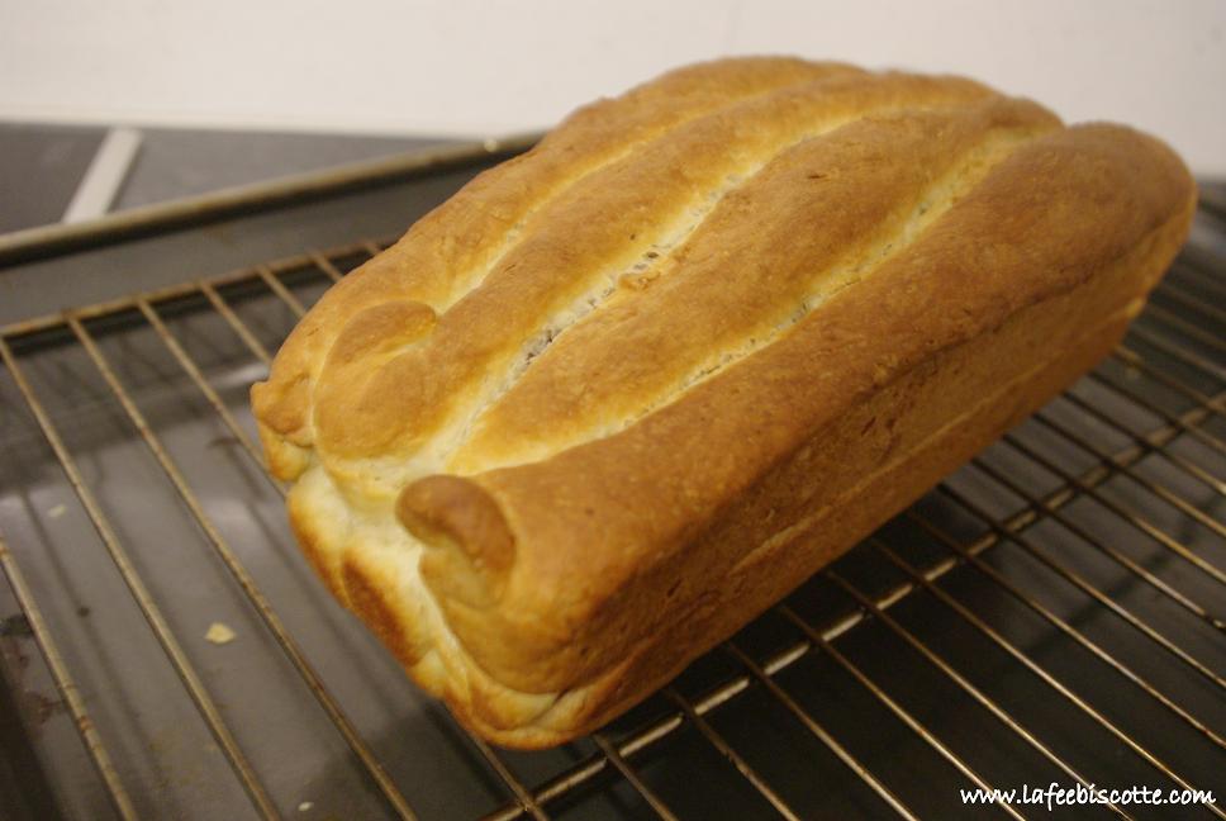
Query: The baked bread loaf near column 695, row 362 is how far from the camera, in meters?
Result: Approx. 0.361 m.
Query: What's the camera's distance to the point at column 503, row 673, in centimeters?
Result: Approx. 33.2 cm.
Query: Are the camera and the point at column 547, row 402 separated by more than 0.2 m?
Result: Yes.
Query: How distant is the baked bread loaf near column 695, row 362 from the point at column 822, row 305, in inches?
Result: Approx. 1.6 in.
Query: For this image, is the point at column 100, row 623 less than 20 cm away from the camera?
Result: No.
